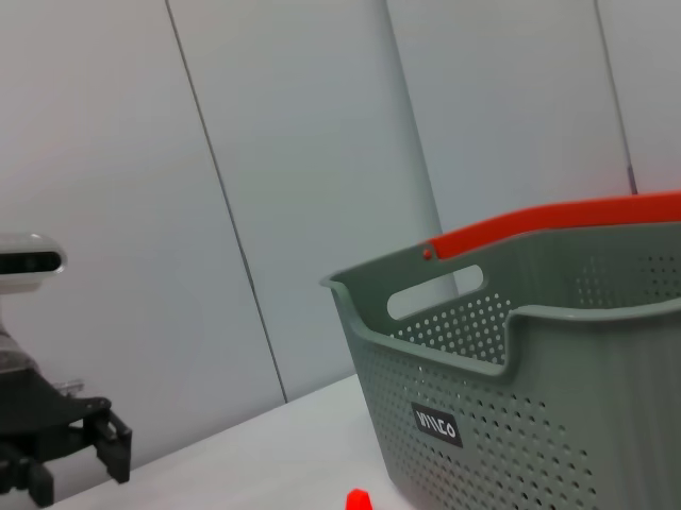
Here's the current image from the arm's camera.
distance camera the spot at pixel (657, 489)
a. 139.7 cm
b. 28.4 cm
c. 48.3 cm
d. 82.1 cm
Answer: b.
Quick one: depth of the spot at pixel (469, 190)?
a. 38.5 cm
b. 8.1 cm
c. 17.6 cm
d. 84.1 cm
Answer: d.
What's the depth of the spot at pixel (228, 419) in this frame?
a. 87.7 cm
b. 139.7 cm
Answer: a.
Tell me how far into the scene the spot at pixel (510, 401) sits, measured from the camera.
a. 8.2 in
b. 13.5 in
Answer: b.
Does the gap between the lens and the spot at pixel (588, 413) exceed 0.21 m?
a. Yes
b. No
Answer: a.
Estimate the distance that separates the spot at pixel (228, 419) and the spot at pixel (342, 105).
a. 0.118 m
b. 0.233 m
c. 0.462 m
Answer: c.
